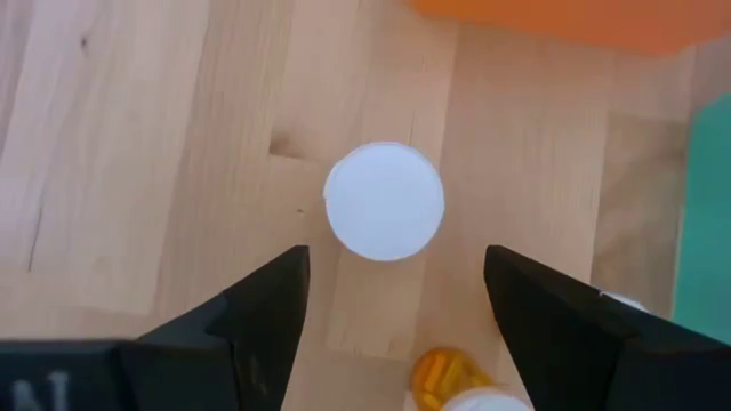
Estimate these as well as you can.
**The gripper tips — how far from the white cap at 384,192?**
approximately 30 mm

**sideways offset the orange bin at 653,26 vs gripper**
137 mm right

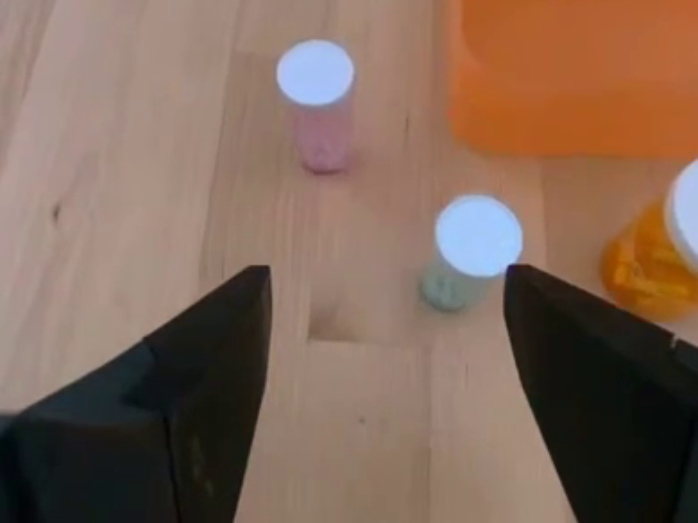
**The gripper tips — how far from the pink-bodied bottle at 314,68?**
approximately 111 mm

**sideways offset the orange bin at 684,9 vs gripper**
155 mm right

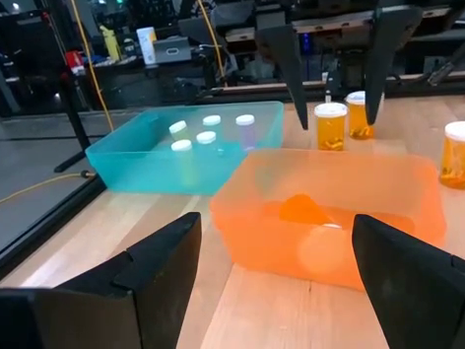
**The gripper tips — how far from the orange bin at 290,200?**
approximately 266 mm

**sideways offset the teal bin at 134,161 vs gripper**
166 mm left

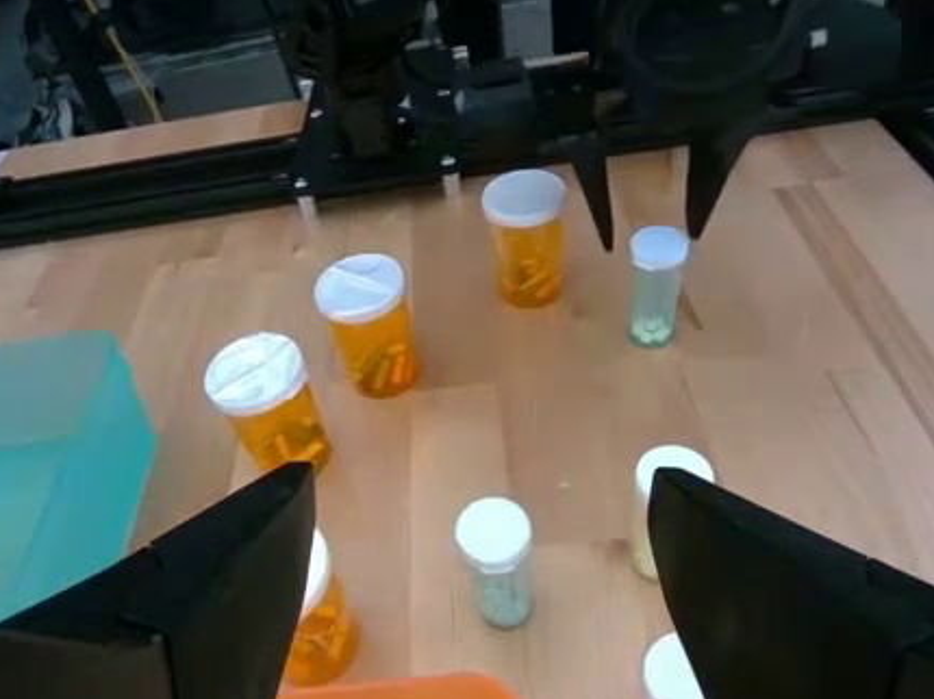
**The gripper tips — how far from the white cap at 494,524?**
approximately 153 mm

